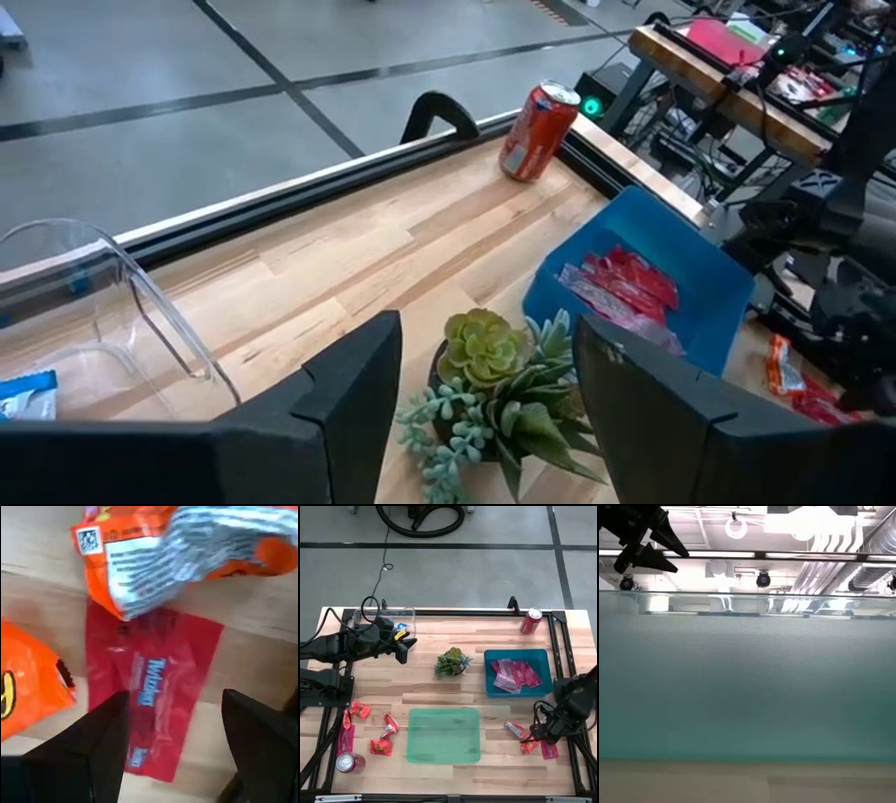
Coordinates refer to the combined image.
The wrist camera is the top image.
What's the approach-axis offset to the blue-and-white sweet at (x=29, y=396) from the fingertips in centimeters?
12.2 cm
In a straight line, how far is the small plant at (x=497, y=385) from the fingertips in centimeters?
20.4 cm
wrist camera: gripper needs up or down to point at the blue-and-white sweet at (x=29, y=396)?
down
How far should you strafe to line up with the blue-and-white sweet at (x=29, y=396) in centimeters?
left by 25.8 cm
